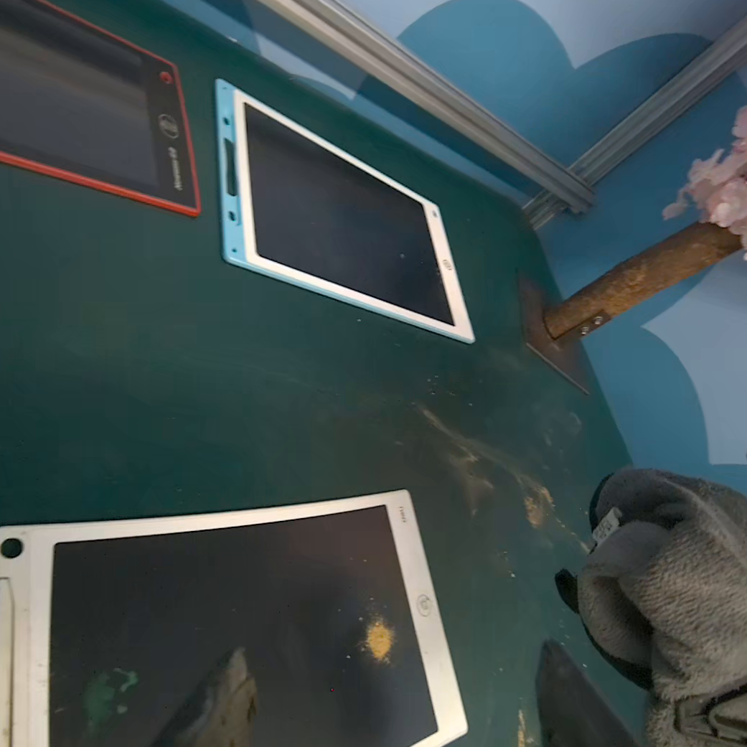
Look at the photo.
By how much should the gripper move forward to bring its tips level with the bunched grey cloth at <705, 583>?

~7.0 cm.

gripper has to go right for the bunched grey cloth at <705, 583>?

Yes.

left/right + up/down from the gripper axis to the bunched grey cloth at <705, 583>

Right by 12.0 cm, down by 6.1 cm.

